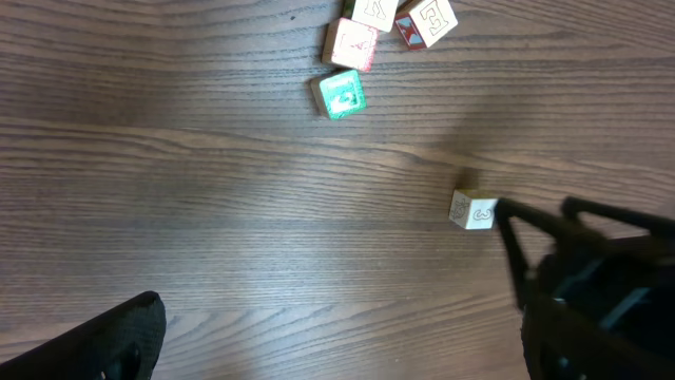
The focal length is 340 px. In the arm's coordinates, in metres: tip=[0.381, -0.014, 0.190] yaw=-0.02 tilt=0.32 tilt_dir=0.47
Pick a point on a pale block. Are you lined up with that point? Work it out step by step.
Pale block: pixel (352, 36)
Going straight down, the gripper lands at: (268, 160)
Gap right in the image: about 0.058 m
Gap up in the image: about 0.092 m
Image right, in the arm's axes = (cos(yaw), sin(yaw)) = (cos(-0.02), sin(-0.02)) = (1.000, -0.020)
Image up, in the arm's axes = (-sin(yaw), cos(yaw)) = (0.020, 1.000)
Move = gap right * image right + gap up * image up = 0.058 * (1.000, -0.020) + 0.092 * (0.020, 1.000) = (0.060, 0.091) m
Goal = tip + move = (0.381, -0.014) + (0.060, 0.091) = (0.441, 0.077) m
Length of the move = sqrt(0.060^2 + 0.091^2) = 0.109 m
Lined up (within 0.02 m)? 0.109 >= 0.02, so no
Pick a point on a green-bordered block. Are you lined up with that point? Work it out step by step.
Green-bordered block: pixel (339, 90)
Going straight down, the gripper lands at: (268, 160)
Gap right in the image: about 0.049 m
Gap up in the image: about 0.056 m
Image right, in the arm's axes = (cos(yaw), sin(yaw)) = (cos(-0.02), sin(-0.02)) = (1.000, -0.020)
Image up, in the arm's axes = (-sin(yaw), cos(yaw)) = (0.020, 1.000)
Move = gap right * image right + gap up * image up = 0.049 * (1.000, -0.020) + 0.056 * (0.020, 1.000) = (0.050, 0.055) m
Goal = tip + move = (0.381, -0.014) + (0.050, 0.055) = (0.431, 0.041) m
Length of the move = sqrt(0.050^2 + 0.055^2) = 0.074 m
Lined up (within 0.02 m)? 0.074 >= 0.02, so no
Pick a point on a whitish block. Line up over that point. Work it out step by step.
Whitish block: pixel (471, 209)
Going straight down, the gripper lands at: (268, 160)
Gap right in the image: about 0.178 m
Gap up in the image: about -0.047 m
Image right, in the arm's axes = (cos(yaw), sin(yaw)) = (cos(-0.02), sin(-0.02)) = (1.000, -0.020)
Image up, in the arm's axes = (-sin(yaw), cos(yaw)) = (0.020, 1.000)
Move = gap right * image right + gap up * image up = 0.178 * (1.000, -0.020) + (-0.047) * (0.020, 1.000) = (0.177, -0.051) m
Goal = tip + move = (0.381, -0.014) + (0.177, -0.051) = (0.558, -0.065) m
Length of the move = sqrt(0.177^2 + (-0.051)^2) = 0.184 m
Already lined up (within 0.02 m)? 0.184 >= 0.02, so no
